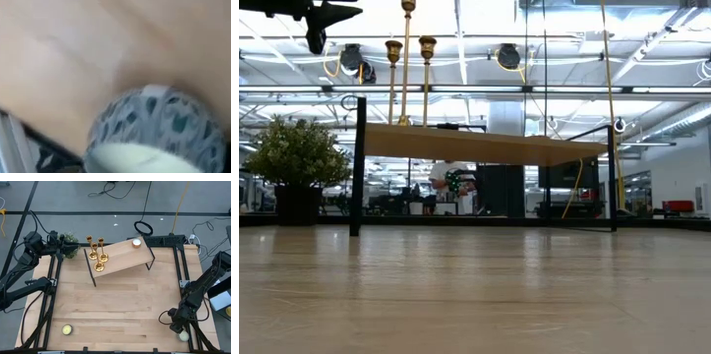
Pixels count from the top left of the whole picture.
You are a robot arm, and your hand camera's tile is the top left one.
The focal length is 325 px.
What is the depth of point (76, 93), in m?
0.161
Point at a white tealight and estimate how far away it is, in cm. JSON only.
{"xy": [152, 146], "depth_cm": 11.4}
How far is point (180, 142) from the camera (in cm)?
11.6
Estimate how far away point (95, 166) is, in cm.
14.4
